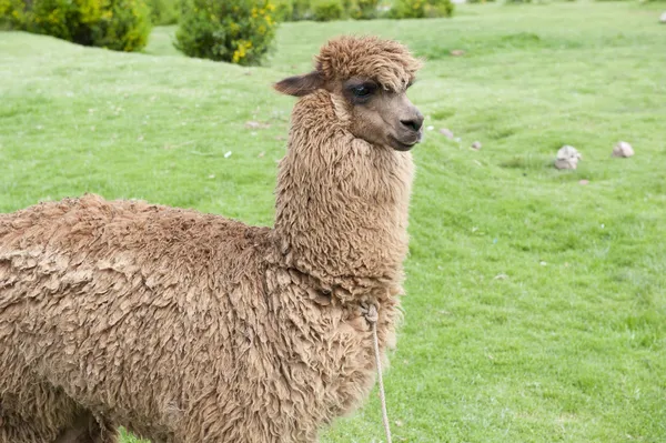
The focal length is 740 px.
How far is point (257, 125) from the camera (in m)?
9.867
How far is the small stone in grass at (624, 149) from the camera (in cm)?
1045.3
